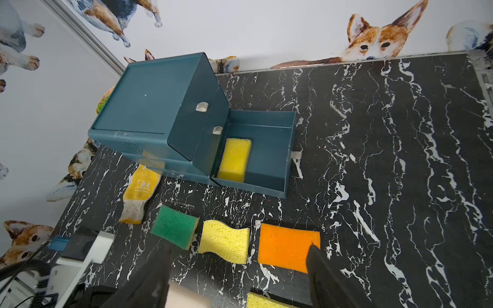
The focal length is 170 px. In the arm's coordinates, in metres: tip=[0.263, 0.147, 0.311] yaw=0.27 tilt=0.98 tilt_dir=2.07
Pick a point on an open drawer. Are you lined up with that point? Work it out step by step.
Open drawer: pixel (269, 155)
Going straight down, the gripper lands at: (286, 254)
Gap right in the picture ≈ -0.020 m
Gap up in the picture ≈ 0.211 m
Picture right, in the arm's axes = (cos(yaw), sin(yaw)) = (cos(0.27), sin(0.27)) = (0.964, 0.267)
Picture up, in the arm's axes = (-sin(yaw), cos(yaw)) = (-0.267, 0.964)
Move = gap right × picture right + gap up × picture up = -0.020 × (0.964, 0.267) + 0.211 × (-0.267, 0.964) = (-0.076, 0.198) m
New position = tip + move = (0.263, 0.147) + (-0.076, 0.198) = (0.187, 0.345) m
Distance to move = √((-0.076)² + 0.198²) = 0.212 m
Lined up (within 0.02 m)? 0.212 ≥ 0.02, so no
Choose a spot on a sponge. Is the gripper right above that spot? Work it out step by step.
Sponge: pixel (235, 157)
Going straight down, the gripper lands at: (286, 254)
Gap right in the picture ≈ -0.105 m
Gap up in the picture ≈ 0.208 m
Picture right, in the arm's axes = (cos(yaw), sin(yaw)) = (cos(0.27), sin(0.27)) = (0.964, 0.267)
Picture up, in the arm's axes = (-sin(yaw), cos(yaw)) = (-0.267, 0.964)
Move = gap right × picture right + gap up × picture up = -0.105 × (0.964, 0.267) + 0.208 × (-0.267, 0.964) = (-0.157, 0.172) m
New position = tip + move = (0.263, 0.147) + (-0.157, 0.172) = (0.106, 0.319) m
Distance to move = √((-0.157)² + 0.172²) = 0.233 m
Lined up (within 0.02 m)? 0.233 ≥ 0.02, so no
